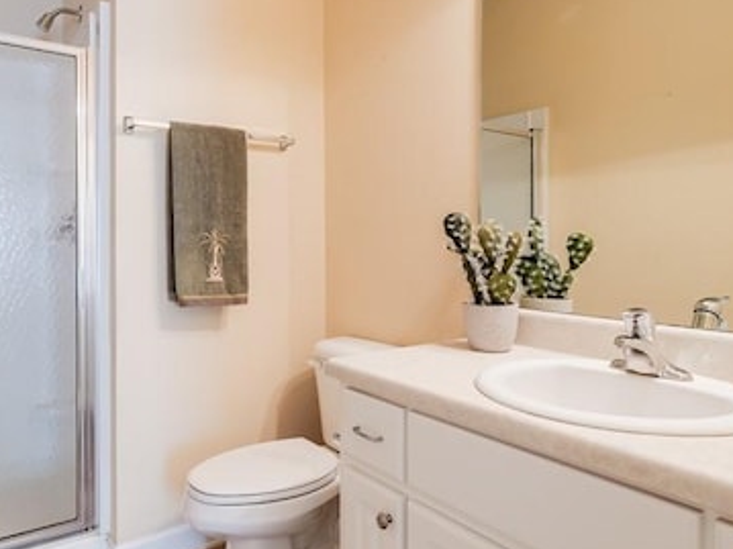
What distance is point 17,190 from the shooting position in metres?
1.59

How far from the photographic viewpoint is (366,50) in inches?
77.1

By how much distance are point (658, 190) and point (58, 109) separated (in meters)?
1.77

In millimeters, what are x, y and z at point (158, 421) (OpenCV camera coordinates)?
(-709, 494, 1729)

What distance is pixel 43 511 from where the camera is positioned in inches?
66.3

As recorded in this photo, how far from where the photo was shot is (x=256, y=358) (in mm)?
1979

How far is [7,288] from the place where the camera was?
62.7 inches

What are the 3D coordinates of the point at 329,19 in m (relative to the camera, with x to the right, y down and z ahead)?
(-0.16, -1.04, 2.12)

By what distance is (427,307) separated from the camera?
71.0 inches

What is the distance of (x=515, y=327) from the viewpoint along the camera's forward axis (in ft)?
4.73

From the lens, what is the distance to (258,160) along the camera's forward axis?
195 centimetres

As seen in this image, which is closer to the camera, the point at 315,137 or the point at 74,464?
the point at 74,464

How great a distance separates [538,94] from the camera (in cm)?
150

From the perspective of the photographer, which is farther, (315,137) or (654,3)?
(315,137)

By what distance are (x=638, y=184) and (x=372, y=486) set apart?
93 cm

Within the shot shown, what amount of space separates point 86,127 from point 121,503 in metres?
1.25

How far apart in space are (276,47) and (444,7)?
0.67m

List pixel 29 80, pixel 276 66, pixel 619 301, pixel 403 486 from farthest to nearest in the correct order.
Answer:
1. pixel 276 66
2. pixel 29 80
3. pixel 619 301
4. pixel 403 486

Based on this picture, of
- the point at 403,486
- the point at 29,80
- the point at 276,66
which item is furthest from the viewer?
the point at 276,66

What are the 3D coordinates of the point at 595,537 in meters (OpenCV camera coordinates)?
(0.32, 0.37, 0.81)

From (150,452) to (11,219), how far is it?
0.89m

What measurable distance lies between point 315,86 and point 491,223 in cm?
105

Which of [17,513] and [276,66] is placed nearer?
[17,513]
